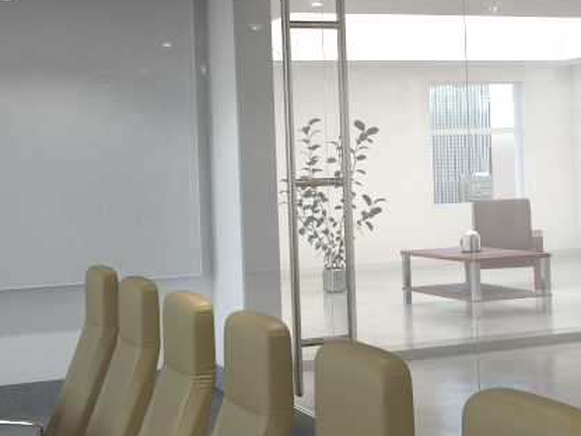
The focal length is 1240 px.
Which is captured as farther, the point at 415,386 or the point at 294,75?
the point at 294,75

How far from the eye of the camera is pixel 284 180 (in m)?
8.75

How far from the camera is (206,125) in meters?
10.8

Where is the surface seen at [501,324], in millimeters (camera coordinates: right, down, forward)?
(995, 502, 5820)

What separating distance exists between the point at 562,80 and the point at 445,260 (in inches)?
57.6

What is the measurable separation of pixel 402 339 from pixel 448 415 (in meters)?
0.65

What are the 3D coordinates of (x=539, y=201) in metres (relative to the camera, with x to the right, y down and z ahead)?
(1.10, -0.07, 5.42)

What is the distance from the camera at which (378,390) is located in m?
2.66

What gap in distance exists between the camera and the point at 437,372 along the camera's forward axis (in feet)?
21.4

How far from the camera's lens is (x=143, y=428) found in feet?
14.9

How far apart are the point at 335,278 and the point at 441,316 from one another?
1.54m

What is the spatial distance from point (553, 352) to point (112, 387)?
6.14 ft

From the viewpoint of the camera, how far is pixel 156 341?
16.2 ft

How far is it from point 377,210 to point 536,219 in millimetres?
1836

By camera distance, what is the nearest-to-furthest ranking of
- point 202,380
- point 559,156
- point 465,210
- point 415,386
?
point 202,380
point 559,156
point 465,210
point 415,386

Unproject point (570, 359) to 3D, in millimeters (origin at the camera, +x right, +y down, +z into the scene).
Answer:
(1192, 604, 5251)

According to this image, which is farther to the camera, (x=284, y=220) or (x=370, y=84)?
(x=284, y=220)

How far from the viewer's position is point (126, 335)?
512 cm

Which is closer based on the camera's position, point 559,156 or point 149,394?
point 149,394

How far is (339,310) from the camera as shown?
25.8 ft

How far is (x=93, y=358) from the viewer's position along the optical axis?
18.6 feet

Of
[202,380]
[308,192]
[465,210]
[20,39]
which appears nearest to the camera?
[202,380]

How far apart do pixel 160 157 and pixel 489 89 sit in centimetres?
505
